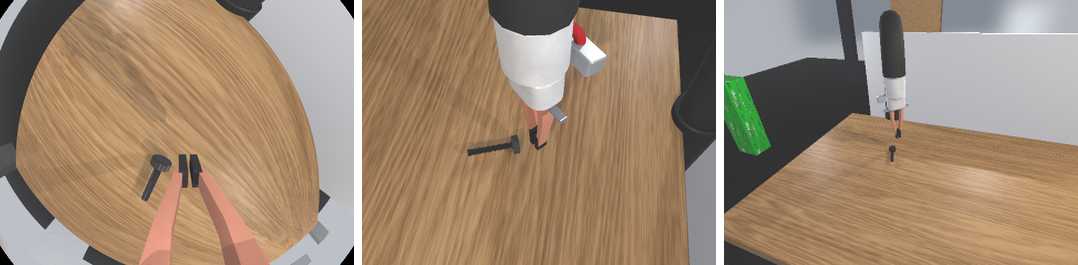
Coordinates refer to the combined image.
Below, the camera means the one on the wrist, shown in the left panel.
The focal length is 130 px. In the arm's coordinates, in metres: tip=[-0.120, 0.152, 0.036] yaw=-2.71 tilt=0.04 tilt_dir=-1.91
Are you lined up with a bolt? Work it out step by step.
Bolt: at (159, 165)
Where the gripper would land: (184, 146)
Offset right in the picture ≈ -0.033 m
Offset up in the picture ≈ -0.014 m
Picture right, in the arm's axes = (cos(yaw), sin(yaw)) = (cos(-2.71), sin(-2.71)) = (-0.908, -0.418)
Picture up, in the arm's axes = (-sin(yaw), cos(yaw)) = (0.418, -0.908)
Move = offset right * picture right + offset up * picture up = -0.033 * (-0.908, -0.418) + (-0.014) * (0.418, -0.908) = (0.024, 0.027) m
New position = tip + move = (-0.120, 0.152) + (0.024, 0.027) = (-0.096, 0.179) m
Length of the move = sqrt(0.024^2 + 0.027^2) = 0.036 m
Lined up (within 0.02 m)? 0.036 >= 0.02, so no
